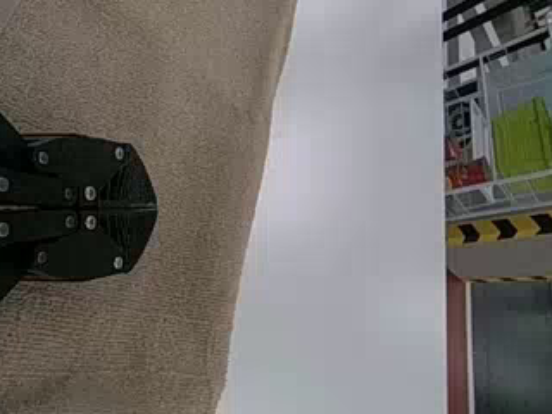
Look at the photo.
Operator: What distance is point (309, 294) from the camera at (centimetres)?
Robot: I'd say 32.2 centimetres.
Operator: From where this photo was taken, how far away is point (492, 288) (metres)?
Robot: Depth: 3.353 metres.
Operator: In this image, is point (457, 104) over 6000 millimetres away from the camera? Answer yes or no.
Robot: no
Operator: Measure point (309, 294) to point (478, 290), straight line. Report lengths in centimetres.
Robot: Estimated: 327.6 centimetres.
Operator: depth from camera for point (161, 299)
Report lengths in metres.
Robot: It's 0.237 metres away.
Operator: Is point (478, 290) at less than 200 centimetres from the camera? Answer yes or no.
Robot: no
